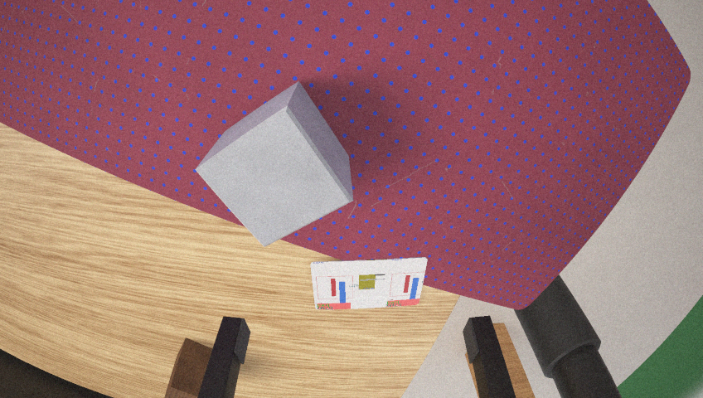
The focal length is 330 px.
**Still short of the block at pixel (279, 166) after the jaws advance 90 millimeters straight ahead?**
No

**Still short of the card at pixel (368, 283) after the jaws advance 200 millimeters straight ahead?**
No

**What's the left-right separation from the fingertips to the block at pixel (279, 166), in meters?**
0.03 meters to the left

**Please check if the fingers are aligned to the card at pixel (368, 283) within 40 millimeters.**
No

